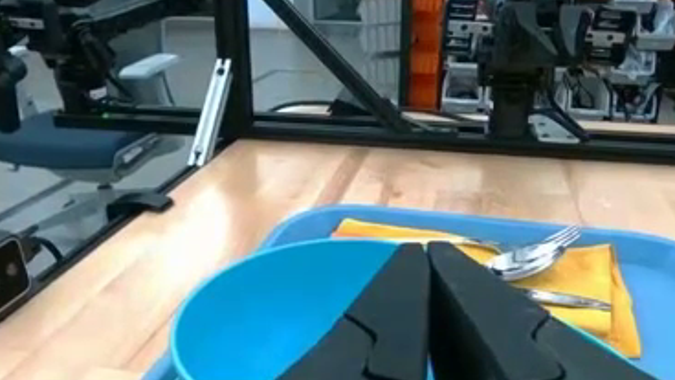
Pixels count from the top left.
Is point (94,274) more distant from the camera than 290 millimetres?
Yep.
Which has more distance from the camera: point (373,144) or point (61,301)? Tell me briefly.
Farther: point (373,144)
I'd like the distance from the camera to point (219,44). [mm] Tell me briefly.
I'd say 763 millimetres.
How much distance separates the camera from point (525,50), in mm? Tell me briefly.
Depth: 548 millimetres.
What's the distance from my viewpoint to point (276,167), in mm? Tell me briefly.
706 millimetres from the camera.
